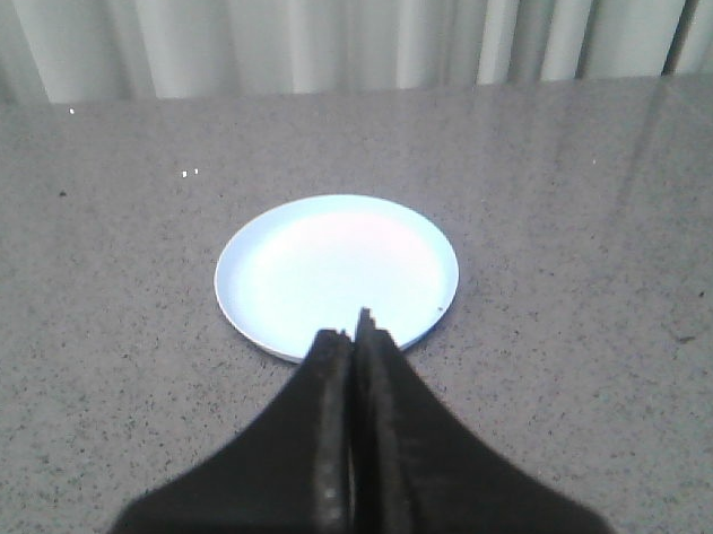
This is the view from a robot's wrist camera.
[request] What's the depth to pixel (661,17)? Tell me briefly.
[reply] Somewhere near 26.5 inches.
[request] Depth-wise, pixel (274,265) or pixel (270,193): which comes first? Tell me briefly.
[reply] Should be pixel (274,265).
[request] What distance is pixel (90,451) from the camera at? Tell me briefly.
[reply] About 13.2 inches from the camera.
